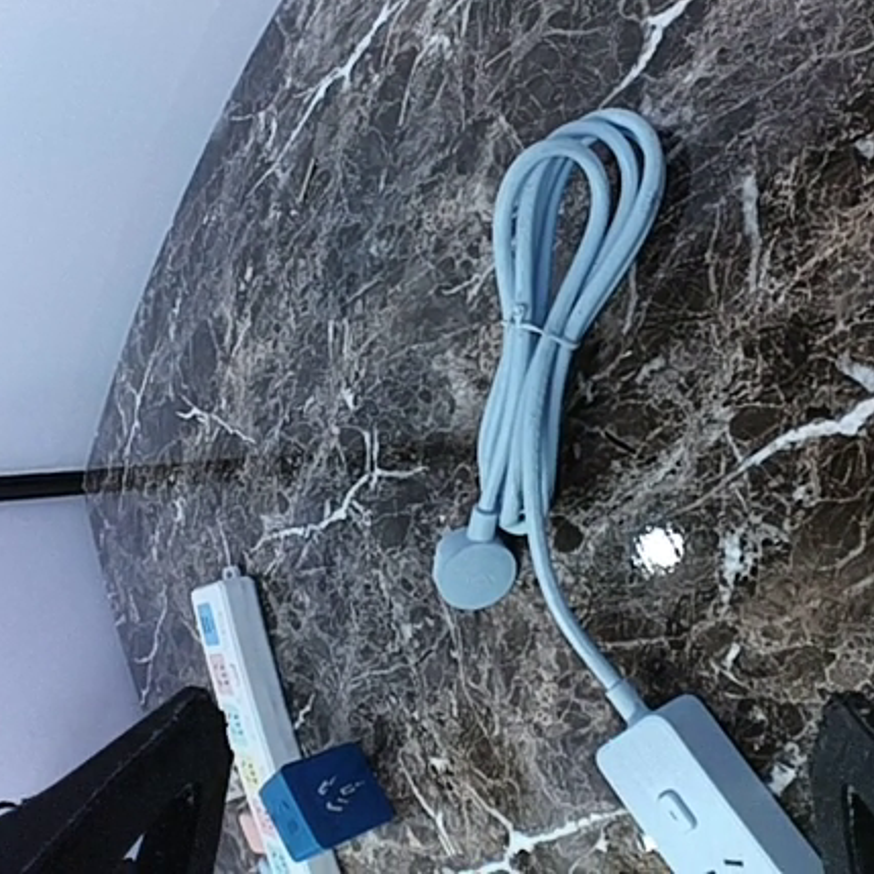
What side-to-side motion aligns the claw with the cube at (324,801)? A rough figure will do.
0.12 m left.
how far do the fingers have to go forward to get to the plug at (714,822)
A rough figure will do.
0.06 m.
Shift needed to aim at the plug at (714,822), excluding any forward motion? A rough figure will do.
0.07 m right / 0.15 m down.
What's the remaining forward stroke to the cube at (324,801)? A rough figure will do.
0.16 m.
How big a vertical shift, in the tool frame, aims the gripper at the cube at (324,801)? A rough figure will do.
0.30 m down.
